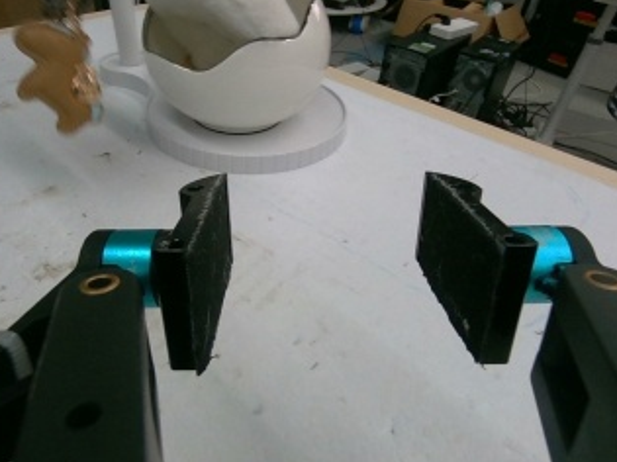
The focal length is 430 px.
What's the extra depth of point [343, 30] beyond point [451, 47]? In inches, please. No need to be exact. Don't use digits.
Forty-nine inches
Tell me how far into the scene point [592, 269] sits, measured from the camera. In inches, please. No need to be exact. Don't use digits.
Three inches
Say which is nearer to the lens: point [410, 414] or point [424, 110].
Point [410, 414]
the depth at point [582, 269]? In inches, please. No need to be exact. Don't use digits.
Three inches
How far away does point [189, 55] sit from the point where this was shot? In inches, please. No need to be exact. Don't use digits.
Twelve inches
